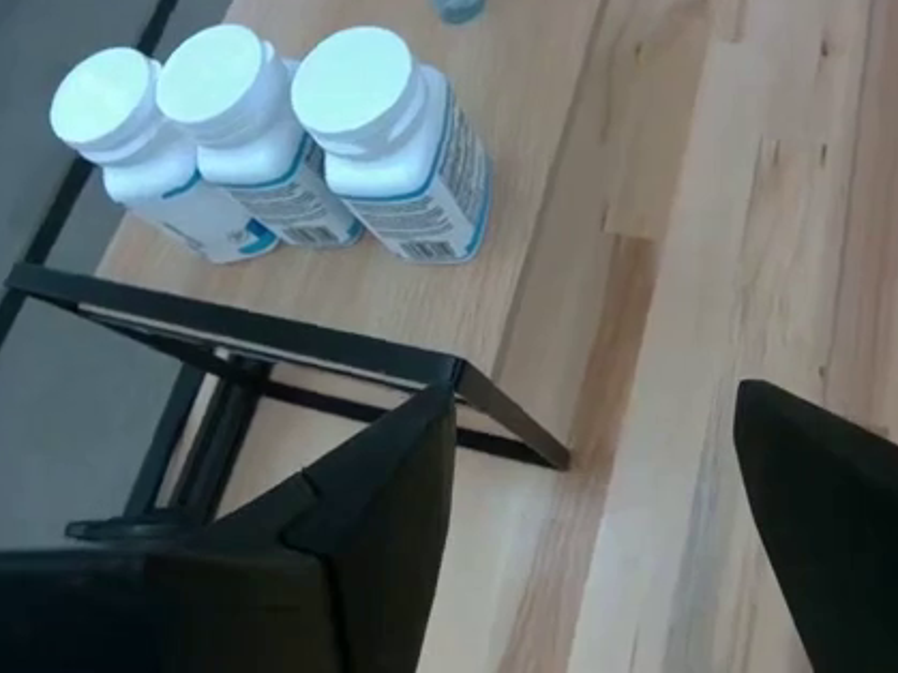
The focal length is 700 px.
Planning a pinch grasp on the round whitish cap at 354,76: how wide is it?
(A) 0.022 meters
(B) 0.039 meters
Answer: (B)
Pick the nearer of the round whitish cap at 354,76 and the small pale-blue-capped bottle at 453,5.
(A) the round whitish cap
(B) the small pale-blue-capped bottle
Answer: (A)
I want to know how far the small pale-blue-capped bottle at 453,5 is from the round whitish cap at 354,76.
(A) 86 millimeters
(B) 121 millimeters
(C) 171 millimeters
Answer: (B)
